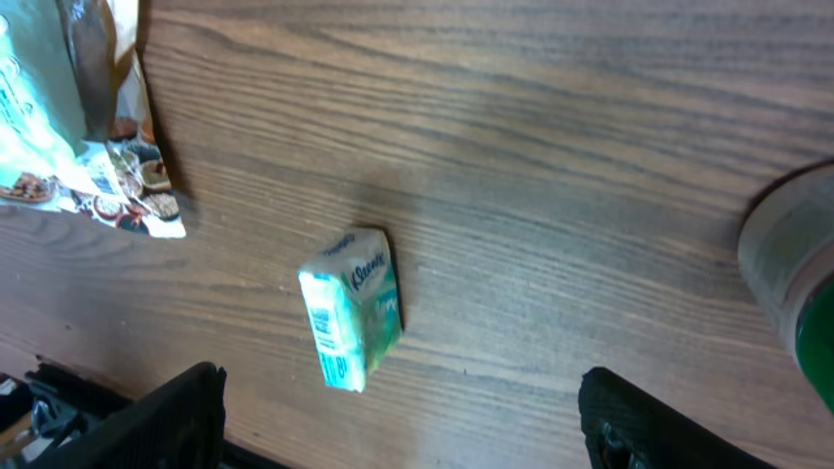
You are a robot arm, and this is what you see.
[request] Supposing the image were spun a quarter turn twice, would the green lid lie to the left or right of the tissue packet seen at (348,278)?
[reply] Left
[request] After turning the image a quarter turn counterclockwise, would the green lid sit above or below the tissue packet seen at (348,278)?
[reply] Above
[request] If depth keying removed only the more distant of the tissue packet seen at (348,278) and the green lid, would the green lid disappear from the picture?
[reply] No
